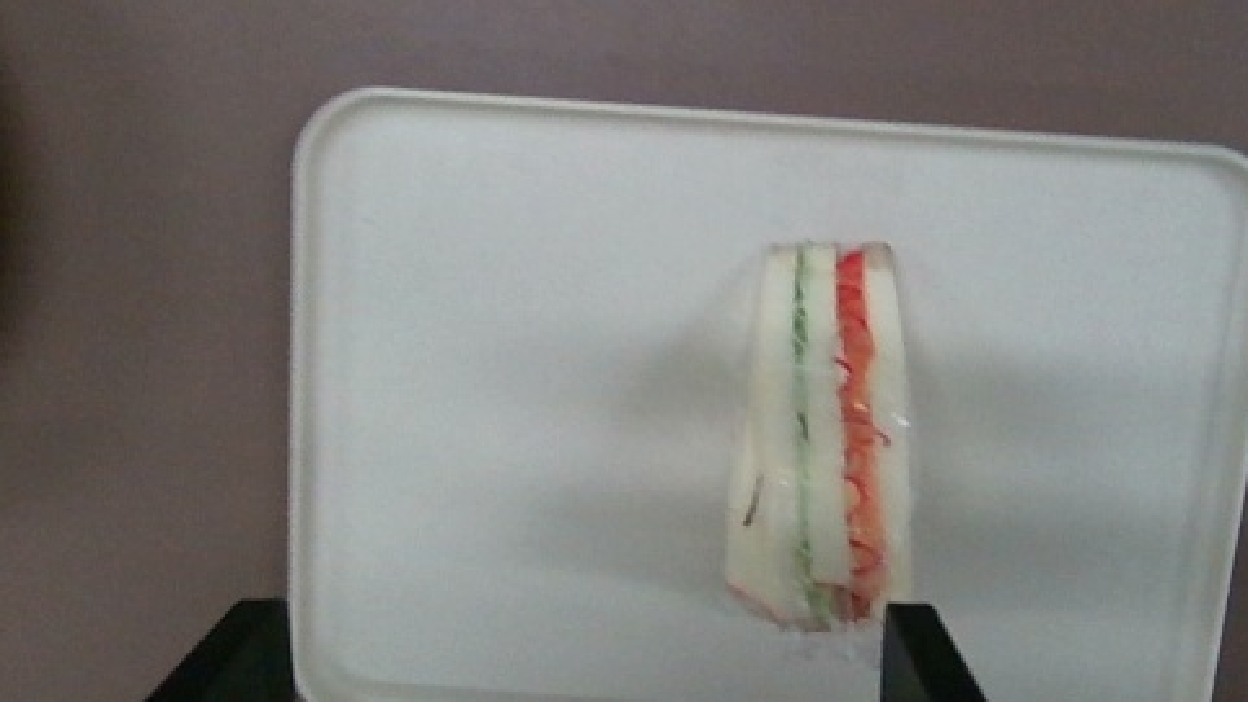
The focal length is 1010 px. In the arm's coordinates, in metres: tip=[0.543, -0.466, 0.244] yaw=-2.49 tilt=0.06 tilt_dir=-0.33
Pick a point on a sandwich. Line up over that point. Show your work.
Sandwich: pixel (819, 436)
Going straight down, the gripper lands at: (655, 357)
Gap right in the image ≈ 0.057 m
Gap up in the image ≈ -0.016 m
Image right, in the arm's axes = (cos(yaw), sin(yaw)) = (cos(-2.49), sin(-2.49)) = (-0.795, -0.606)
Image up, in the arm's axes = (-sin(yaw), cos(yaw)) = (0.606, -0.795)
Move = gap right * image right + gap up * image up = 0.057 * (-0.795, -0.606) + (-0.016) * (0.606, -0.795) = (-0.055, -0.022) m
Target = tip + move = (0.543, -0.466) + (-0.055, -0.022) = (0.488, -0.488) m
Distance to move = sqrt((-0.055)^2 + (-0.022)^2) = 0.059 m
Lined up before the move (within 0.02 m)? 0.059 >= 0.02, so no
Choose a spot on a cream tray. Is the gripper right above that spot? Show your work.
Cream tray: pixel (508, 436)
Going straight down, the gripper lands at: (655, 357)
Gap right in the image ≈ -0.059 m
Gap up in the image ≈ -0.032 m
Image right, in the arm's axes = (cos(yaw), sin(yaw)) = (cos(-2.49), sin(-2.49)) = (-0.795, -0.606)
Image up, in the arm's axes = (-sin(yaw), cos(yaw)) = (0.606, -0.795)
Move = gap right * image right + gap up * image up = -0.059 * (-0.795, -0.606) + (-0.032) * (0.606, -0.795) = (0.028, 0.061) m
Target = tip + move = (0.543, -0.466) + (0.028, 0.061) = (0.571, -0.405) m
Distance to move = sqrt(0.028^2 + 0.061^2) = 0.067 m
Lined up (within 0.02 m)? 0.067 >= 0.02, so no
